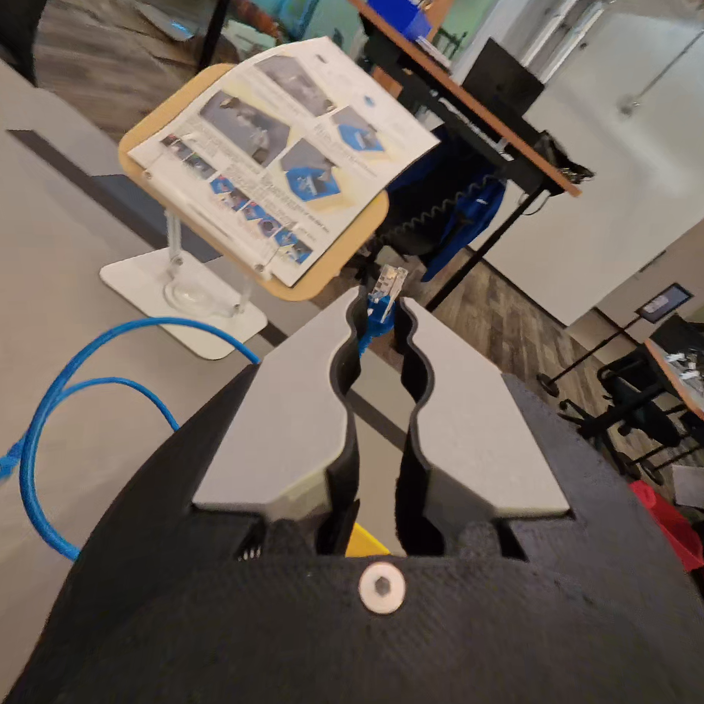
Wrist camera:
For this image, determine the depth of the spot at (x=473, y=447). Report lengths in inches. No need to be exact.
3 in
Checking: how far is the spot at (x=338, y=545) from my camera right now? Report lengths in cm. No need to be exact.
40 cm
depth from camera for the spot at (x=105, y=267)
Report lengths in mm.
596 mm
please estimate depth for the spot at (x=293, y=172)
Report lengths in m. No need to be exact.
0.54 m
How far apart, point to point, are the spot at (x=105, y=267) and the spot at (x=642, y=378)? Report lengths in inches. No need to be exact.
118 in
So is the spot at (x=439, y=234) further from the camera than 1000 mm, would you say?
yes
